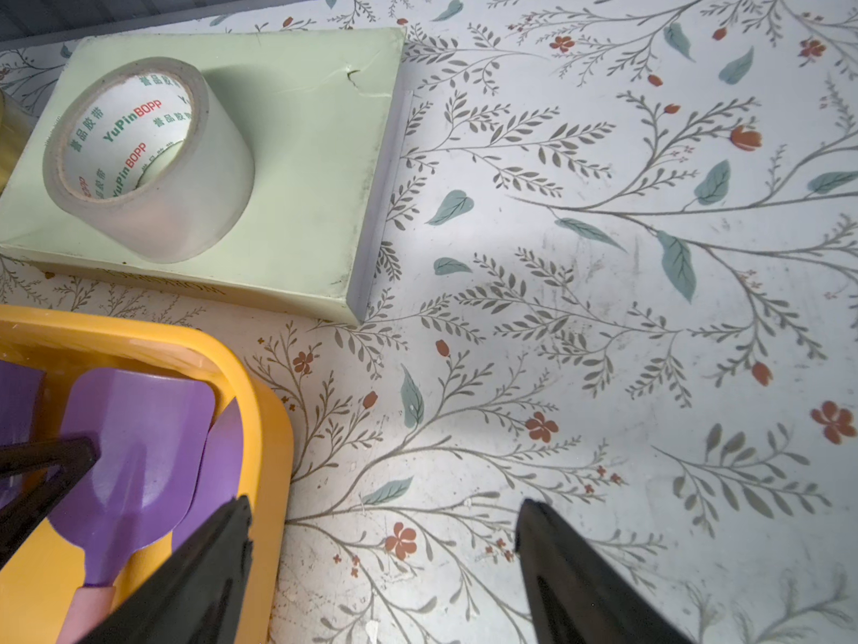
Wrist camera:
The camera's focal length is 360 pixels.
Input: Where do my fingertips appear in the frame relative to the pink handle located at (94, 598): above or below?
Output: The fingertips appear above the pink handle located at (94, 598) in the frame.
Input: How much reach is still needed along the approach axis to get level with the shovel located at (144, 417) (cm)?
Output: Approximately 9.6 centimetres.
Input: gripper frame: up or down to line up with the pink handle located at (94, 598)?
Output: Shift down.
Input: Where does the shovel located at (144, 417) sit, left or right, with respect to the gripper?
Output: Left, that's it.
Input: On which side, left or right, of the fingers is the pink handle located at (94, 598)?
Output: Confirmed: left.
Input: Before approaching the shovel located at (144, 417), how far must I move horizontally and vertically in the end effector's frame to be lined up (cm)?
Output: Move 14.0 centimetres left and 5.2 centimetres down.
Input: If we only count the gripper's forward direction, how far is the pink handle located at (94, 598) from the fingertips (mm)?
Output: Roughly 41 millimetres ahead of the tips.
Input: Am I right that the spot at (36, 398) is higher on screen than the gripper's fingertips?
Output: Yes.
